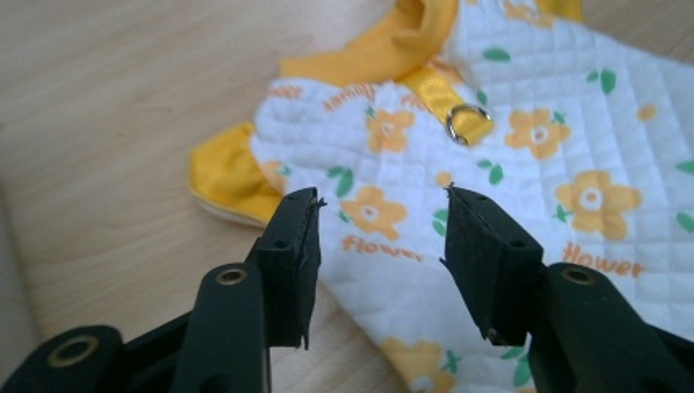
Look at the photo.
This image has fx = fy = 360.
Input: What is the depth value of the flowered cloth at (524, 164)?
A) 7.2 cm B) 25.6 cm C) 11.0 cm D) 16.8 cm
Output: D)
Input: Work out how far the spot at pixel (166, 315) is from the camera's viewpoint.
A) 24.1 cm B) 15.0 cm
Output: B)
Input: Between the flowered cloth at (524, 164) and the spot at pixel (195, 290), what's the distance?
A) 29.0 cm B) 16.1 cm
Output: B)
Input: Which is at a greater distance from the camera, the spot at pixel (647, 130) or the spot at pixel (72, 99)?
A) the spot at pixel (647, 130) B) the spot at pixel (72, 99)
Output: B)
Input: Find the distance between the spot at pixel (410, 241) and the camera.
A) 13.7 cm B) 22.9 cm
Output: A)
